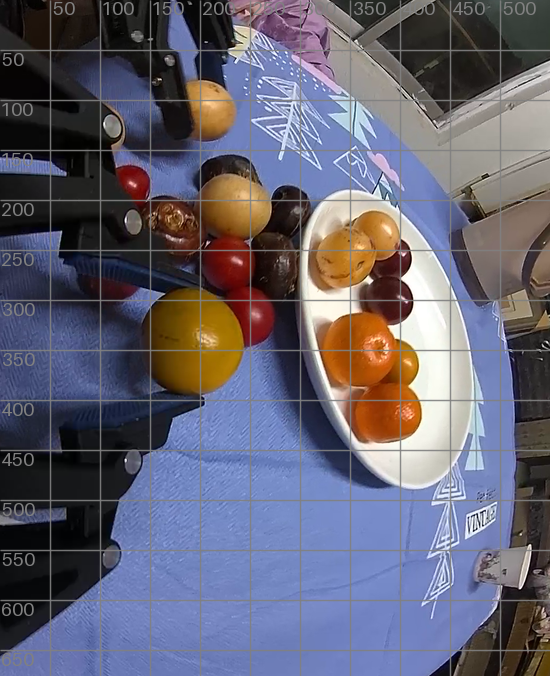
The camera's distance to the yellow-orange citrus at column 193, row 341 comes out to 98mm.
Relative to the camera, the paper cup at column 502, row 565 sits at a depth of 291mm.
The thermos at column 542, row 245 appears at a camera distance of 373mm.
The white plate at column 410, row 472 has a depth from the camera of 218mm.
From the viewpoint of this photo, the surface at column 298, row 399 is 202mm away.
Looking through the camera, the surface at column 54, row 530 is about 58mm away.
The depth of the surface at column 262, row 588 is 147mm.
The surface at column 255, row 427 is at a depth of 177mm.
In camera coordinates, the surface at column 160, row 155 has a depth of 183mm.
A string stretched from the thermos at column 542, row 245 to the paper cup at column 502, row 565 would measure 494mm.
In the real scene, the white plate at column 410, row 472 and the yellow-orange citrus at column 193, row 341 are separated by 204mm, point to point.
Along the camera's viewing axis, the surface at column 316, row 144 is 312mm out.
